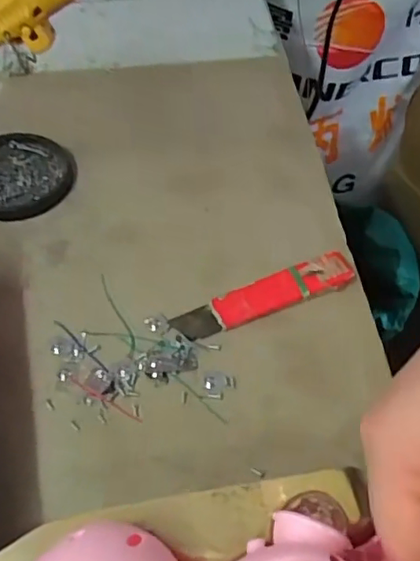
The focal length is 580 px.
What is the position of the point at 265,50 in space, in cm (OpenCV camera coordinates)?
(4.5, -18.4, 47.0)

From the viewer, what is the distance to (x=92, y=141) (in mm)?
408

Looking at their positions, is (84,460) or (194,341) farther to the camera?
(194,341)

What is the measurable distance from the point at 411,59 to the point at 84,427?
68.6 centimetres

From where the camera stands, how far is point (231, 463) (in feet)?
0.90

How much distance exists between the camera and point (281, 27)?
2.283 ft

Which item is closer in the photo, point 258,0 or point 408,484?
point 408,484

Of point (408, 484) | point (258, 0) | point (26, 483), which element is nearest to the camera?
point (408, 484)

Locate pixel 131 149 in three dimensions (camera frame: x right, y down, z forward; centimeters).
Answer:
(-5.3, -8.9, 40.7)

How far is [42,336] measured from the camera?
0.32 meters

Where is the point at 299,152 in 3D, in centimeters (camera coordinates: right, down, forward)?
(6.1, -8.7, 39.8)

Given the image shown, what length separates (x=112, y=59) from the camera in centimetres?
51.3

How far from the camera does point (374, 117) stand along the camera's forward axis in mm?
783

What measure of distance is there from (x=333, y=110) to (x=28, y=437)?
0.61 metres

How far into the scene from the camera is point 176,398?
29.4cm

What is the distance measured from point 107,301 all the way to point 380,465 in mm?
195

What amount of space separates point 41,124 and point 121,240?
11.3 cm

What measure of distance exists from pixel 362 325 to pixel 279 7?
0.50 meters

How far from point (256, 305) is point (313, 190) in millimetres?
98

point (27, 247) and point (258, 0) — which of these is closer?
point (27, 247)

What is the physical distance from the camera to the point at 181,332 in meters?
0.32

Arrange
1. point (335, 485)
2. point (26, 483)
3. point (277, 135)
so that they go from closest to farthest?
1. point (335, 485)
2. point (26, 483)
3. point (277, 135)

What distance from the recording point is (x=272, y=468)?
27.4cm
